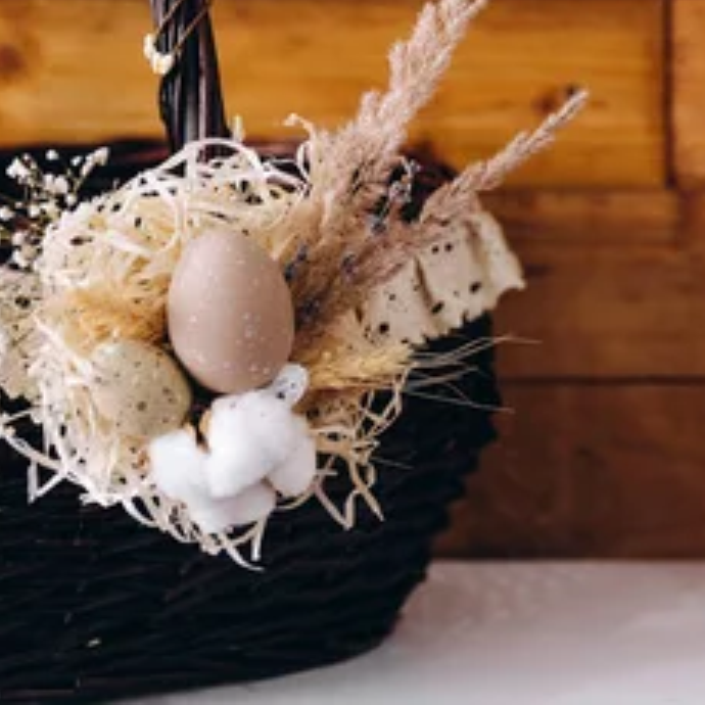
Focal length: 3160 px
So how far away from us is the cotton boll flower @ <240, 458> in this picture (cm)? 108.2cm, roughly.
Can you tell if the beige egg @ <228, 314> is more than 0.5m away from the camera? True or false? True
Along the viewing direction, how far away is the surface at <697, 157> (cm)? Somewhere near 150.8cm.
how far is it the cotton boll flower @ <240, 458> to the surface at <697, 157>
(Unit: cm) 46.4cm or so.
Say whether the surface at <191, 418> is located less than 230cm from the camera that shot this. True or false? True
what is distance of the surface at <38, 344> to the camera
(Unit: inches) Close to 44.4in.
